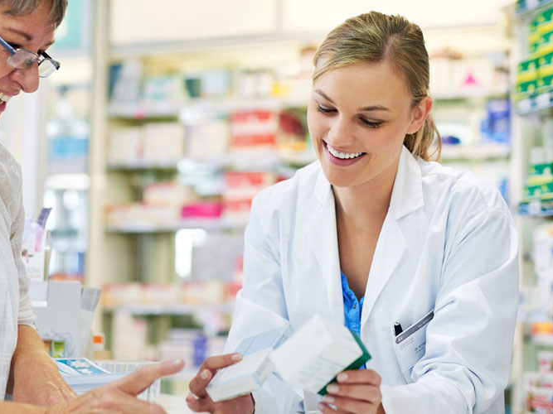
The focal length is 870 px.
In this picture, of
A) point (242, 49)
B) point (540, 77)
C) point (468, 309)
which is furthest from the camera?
point (242, 49)

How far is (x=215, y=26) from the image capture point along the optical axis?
5.37 metres

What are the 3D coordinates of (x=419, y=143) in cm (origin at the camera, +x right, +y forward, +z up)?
(36, 224, 16)

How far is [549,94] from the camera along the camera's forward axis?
295 centimetres

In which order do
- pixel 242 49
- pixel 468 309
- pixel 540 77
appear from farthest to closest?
1. pixel 242 49
2. pixel 540 77
3. pixel 468 309

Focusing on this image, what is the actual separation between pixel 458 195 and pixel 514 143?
277 cm

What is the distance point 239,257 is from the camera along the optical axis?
5.13 metres

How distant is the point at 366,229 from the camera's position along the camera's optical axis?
2.15m

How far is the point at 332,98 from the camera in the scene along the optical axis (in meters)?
1.90

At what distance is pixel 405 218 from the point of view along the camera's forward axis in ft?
6.73

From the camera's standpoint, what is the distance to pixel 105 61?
5.54m

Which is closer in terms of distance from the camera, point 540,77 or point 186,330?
point 540,77

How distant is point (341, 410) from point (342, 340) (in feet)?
0.84

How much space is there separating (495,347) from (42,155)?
4364mm

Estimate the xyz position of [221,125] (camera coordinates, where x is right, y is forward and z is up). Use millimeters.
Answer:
(-330, 5244, 492)

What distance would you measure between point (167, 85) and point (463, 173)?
355 cm

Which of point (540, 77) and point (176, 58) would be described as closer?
point (540, 77)

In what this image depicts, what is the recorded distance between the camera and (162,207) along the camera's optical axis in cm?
532

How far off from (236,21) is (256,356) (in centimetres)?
415

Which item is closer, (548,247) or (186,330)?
(548,247)

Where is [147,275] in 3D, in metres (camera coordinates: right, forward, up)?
(-0.85, 5.69, -0.45)

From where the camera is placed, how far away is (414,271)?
1994 mm

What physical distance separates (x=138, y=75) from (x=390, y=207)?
3.66 m
